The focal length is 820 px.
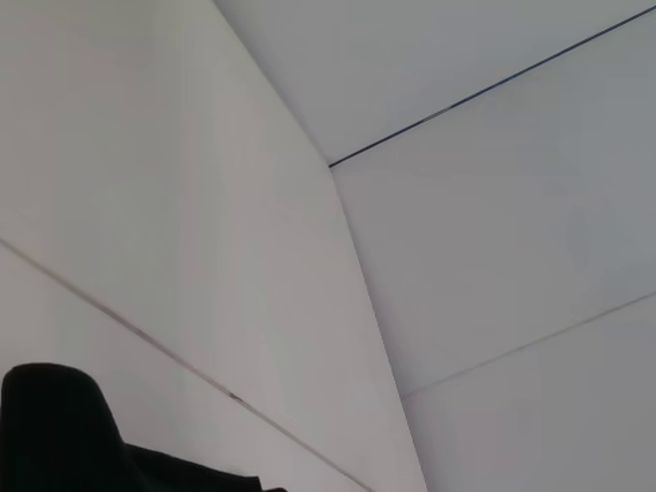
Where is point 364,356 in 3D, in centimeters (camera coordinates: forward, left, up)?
(94.2, -4.3, -12.8)

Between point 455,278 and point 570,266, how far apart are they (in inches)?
5.78

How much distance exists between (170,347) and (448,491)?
0.56 m

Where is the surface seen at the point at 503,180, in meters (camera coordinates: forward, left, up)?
(1.112, -0.238, 0.088)

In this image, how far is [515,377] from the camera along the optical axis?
97.5 centimetres

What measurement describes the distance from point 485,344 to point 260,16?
1.620 ft

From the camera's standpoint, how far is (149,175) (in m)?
0.58

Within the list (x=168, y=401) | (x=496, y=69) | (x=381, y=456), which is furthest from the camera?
(x=496, y=69)

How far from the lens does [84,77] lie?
54.9 cm

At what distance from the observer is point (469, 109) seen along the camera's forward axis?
1193 millimetres

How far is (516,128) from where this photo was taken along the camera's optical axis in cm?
114.3

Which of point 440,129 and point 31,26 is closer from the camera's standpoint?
point 31,26

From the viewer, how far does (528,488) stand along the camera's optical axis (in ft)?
2.98

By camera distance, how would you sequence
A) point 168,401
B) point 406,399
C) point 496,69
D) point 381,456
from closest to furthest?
1. point 168,401
2. point 381,456
3. point 406,399
4. point 496,69

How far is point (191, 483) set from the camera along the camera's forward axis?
0.43 metres

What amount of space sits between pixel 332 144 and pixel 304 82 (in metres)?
0.13

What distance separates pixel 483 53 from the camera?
114.4cm

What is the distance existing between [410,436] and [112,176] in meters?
0.58

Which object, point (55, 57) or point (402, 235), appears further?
point (402, 235)

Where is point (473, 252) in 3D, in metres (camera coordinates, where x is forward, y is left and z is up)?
(1.080, -0.193, -0.008)

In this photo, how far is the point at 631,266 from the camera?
0.98 metres

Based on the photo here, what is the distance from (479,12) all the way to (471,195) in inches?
9.48
